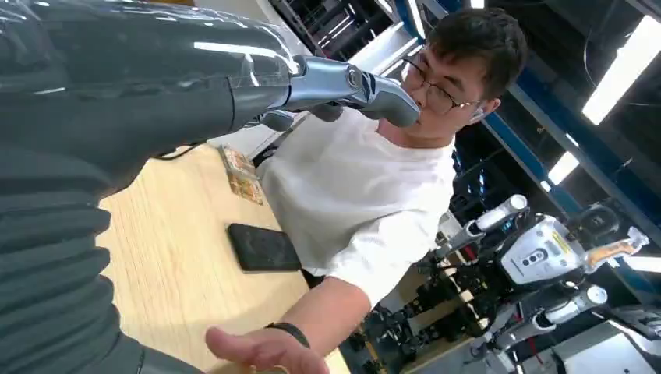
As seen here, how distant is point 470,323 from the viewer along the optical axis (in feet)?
6.35

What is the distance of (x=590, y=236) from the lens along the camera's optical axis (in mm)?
1751

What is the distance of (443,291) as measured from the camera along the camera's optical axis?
205.9 centimetres

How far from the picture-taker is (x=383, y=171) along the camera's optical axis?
622 mm

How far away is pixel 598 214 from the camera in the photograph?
1807 mm

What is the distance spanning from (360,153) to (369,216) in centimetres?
12.1

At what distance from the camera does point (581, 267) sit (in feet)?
5.54

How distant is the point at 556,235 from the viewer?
1730mm

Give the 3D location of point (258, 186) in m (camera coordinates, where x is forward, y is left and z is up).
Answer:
(0.689, 0.145, 0.005)

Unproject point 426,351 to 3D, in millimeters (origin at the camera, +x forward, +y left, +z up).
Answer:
(2144, -619, -1038)

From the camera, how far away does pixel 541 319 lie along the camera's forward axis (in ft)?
5.65

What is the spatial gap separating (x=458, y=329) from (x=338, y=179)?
1.73m

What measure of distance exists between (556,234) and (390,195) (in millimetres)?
1562

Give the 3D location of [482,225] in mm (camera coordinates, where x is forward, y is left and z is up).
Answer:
(1976, -898, -214)

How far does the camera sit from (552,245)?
1713 mm
